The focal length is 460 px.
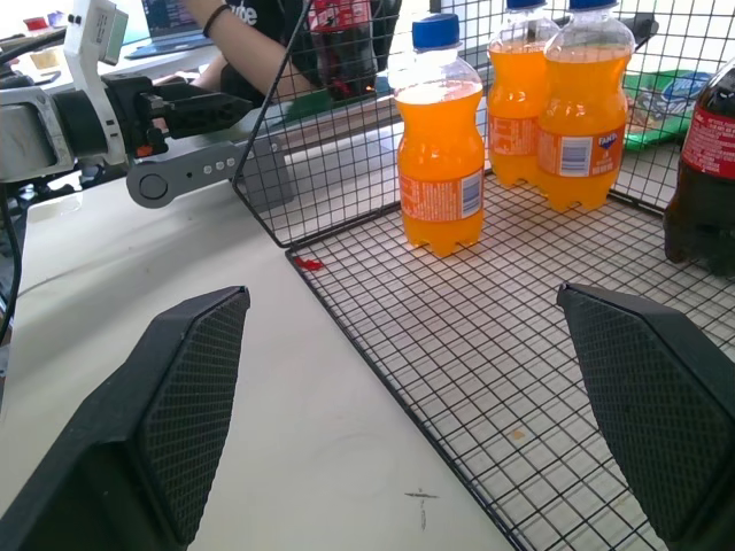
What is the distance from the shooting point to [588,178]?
0.350 meters

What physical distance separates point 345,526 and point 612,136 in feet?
1.047

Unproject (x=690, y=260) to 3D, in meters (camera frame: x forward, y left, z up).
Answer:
(0.287, -0.207, 0.008)

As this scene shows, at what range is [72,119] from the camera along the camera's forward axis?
34.0 cm

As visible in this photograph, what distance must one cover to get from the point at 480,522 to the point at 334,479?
0.069 meters

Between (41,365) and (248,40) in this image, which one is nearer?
(41,365)

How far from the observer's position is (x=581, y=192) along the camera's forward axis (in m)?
0.356

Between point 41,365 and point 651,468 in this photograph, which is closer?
point 651,468

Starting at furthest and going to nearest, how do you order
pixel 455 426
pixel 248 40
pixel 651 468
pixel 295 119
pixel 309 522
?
pixel 248 40
pixel 295 119
pixel 455 426
pixel 309 522
pixel 651 468

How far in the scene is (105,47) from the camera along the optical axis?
0.333m

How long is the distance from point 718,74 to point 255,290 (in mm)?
318

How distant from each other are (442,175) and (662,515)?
261 millimetres

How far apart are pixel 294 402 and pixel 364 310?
0.082 meters

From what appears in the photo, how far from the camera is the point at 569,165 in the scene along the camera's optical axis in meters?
0.347

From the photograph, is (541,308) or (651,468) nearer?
(651,468)

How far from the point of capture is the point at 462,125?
0.298 meters

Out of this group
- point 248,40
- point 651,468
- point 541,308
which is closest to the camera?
point 651,468

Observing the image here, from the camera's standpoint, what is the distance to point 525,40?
0.356 m

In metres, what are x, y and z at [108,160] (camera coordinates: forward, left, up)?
(0.362, 0.205, 0.090)

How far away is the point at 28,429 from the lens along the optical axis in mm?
267

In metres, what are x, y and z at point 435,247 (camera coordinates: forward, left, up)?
(0.345, -0.054, 0.019)

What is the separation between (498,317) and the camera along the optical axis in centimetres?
28.5

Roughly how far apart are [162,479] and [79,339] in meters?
0.326
